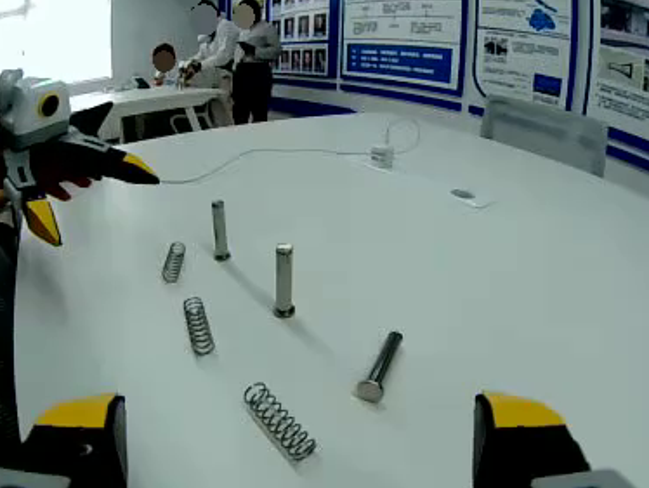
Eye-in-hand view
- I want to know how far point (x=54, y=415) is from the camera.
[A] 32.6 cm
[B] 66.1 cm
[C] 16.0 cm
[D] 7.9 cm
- [D] 7.9 cm
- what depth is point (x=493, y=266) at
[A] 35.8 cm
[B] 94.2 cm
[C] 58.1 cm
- [A] 35.8 cm
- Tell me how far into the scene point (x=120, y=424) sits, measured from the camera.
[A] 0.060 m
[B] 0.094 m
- [B] 0.094 m
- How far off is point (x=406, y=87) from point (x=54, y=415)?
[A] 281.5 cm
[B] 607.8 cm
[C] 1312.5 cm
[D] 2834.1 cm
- [A] 281.5 cm
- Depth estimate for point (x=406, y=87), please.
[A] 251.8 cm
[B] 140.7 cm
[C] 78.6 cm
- [A] 251.8 cm
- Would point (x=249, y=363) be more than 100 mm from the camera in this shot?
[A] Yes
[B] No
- [A] Yes
